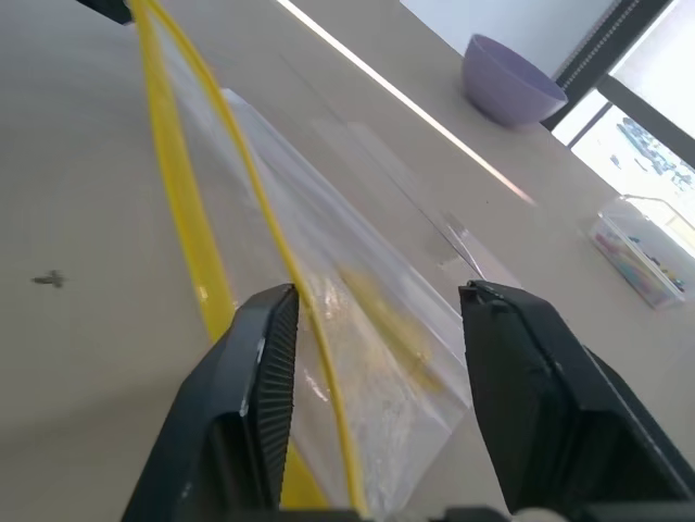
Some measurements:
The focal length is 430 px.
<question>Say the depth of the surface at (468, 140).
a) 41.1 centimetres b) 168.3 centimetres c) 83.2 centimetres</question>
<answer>a</answer>
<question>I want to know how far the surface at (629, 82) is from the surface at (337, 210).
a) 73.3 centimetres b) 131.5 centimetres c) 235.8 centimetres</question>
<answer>a</answer>
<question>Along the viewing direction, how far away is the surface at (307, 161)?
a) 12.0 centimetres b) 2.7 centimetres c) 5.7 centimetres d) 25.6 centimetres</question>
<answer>d</answer>
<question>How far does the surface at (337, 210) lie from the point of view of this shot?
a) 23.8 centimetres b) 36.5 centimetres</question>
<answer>a</answer>
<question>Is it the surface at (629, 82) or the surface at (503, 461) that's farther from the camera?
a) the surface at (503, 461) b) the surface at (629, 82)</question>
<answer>b</answer>
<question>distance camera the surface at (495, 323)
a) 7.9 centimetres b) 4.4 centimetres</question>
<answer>a</answer>
